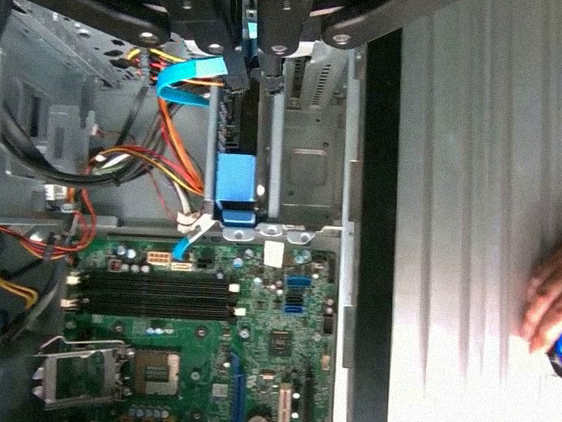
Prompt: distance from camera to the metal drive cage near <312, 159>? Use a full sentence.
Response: The depth of the metal drive cage near <312, 159> is 0.372 m.

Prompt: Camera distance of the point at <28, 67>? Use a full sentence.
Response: The distance between the camera and the point at <28, 67> comes out to 0.286 m.

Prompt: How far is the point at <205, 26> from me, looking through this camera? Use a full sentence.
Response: Seen from the camera, the point at <205, 26> lies at a depth of 0.103 m.

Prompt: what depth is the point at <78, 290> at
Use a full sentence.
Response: The point at <78, 290> is at a depth of 0.334 m.

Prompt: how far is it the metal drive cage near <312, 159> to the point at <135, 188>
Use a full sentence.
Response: Measured in 3D, the distance from the metal drive cage near <312, 159> to the point at <135, 188> is 0.173 m.

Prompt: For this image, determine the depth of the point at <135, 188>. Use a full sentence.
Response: The distance between the camera and the point at <135, 188> comes out to 0.367 m.

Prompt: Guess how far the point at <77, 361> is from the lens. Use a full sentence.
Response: The point at <77, 361> is at a depth of 0.345 m.

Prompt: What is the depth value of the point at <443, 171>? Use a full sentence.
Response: The z-distance from the camera to the point at <443, 171> is 0.377 m.

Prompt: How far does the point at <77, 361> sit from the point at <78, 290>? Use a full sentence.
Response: Taking depth into account, the point at <78, 290> and the point at <77, 361> are 0.069 m apart.

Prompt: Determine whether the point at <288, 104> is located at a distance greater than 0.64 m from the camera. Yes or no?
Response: No.

